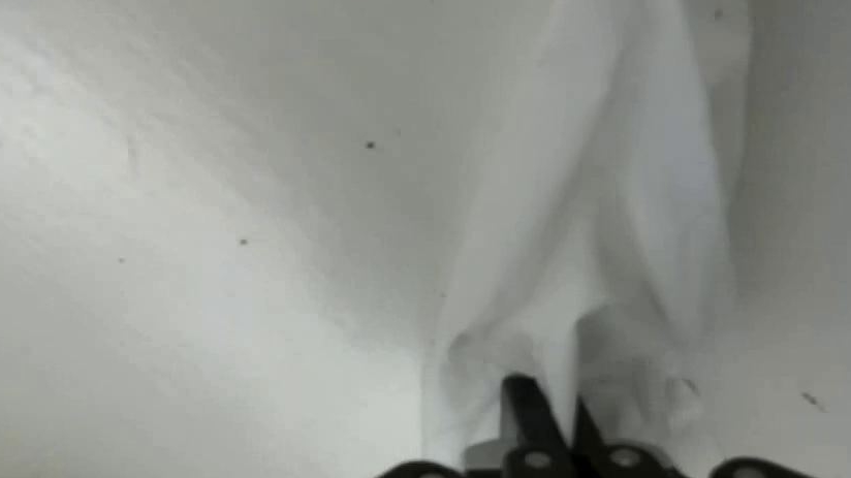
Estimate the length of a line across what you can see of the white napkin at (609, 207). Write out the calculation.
Physical size ~ 5.0 cm
Edges: (473, 199), (725, 215)
Size in pixels = sqrt((725 - 473)**2 + (215 - 199)**2) = 253 px
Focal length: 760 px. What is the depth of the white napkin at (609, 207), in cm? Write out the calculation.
Depth = focal length * physical size / size in pixels = 760 * 5.0 / 253 = 15.0 cm
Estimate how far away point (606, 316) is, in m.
0.153
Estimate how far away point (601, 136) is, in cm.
14.7
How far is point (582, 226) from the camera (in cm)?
15.2
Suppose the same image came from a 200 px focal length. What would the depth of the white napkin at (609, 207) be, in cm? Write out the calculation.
Depth = focal length * physical size / size in pixels = 200 * 5.0 / 253 = 4.0 cm
